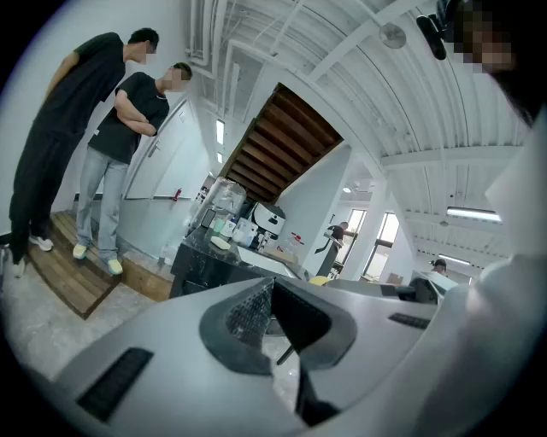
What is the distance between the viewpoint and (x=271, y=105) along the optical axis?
1522 mm

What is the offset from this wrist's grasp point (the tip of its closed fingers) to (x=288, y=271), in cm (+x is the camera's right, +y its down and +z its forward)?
(10.2, 33.8, 78.1)

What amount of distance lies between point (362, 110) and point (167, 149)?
324.3 cm

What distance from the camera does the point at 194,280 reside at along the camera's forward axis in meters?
0.460

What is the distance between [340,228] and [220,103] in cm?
336.1

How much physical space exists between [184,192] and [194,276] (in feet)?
14.562

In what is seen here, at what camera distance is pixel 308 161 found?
2.152m

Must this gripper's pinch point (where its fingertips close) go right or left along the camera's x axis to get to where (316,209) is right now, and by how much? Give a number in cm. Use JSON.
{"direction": "right", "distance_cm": 59.8}

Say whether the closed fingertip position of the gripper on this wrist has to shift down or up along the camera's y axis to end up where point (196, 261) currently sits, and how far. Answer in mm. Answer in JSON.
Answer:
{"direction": "down", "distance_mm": 122}

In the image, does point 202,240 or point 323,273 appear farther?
point 323,273

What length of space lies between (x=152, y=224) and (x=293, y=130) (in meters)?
2.837

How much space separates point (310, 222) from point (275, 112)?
66.30 inches

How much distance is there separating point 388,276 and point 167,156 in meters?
6.612

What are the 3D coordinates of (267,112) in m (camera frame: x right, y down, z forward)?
(-0.078, -1.551, 1.575)

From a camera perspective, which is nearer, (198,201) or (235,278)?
(235,278)

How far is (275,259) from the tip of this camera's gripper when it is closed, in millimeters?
951

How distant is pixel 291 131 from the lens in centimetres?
179.2

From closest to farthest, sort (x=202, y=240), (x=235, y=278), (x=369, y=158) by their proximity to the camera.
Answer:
(x=235, y=278) < (x=202, y=240) < (x=369, y=158)

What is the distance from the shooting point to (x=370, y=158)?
5.197 ft

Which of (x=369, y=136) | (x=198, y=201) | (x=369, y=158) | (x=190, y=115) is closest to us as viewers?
(x=369, y=136)

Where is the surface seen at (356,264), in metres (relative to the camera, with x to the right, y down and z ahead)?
(1.268, 0.704, 1.702)

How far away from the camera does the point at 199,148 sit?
313.8 cm

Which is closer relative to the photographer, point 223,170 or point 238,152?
point 238,152

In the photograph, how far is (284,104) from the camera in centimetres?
147.5

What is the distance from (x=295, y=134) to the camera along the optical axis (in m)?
1.818

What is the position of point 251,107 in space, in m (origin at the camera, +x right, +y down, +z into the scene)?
(-0.358, -1.832, 1.744)

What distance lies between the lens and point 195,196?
4725 millimetres
